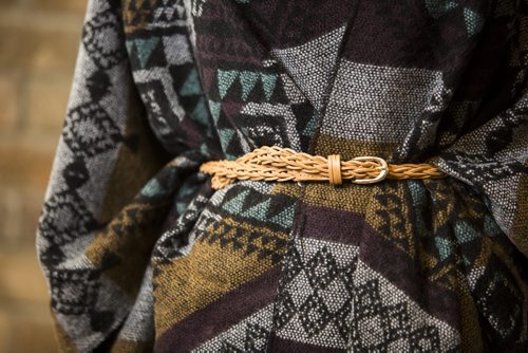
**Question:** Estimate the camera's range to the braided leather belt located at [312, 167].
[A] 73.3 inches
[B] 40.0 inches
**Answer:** B

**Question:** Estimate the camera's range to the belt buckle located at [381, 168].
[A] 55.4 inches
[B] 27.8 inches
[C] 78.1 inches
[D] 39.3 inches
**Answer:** D

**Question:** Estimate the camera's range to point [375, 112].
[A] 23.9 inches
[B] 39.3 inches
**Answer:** B

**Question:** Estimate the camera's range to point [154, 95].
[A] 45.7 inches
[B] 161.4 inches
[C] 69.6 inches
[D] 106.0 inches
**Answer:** A

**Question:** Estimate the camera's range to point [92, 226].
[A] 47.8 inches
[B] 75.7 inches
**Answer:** A

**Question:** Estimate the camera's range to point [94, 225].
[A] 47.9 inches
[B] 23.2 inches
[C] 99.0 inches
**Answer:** A

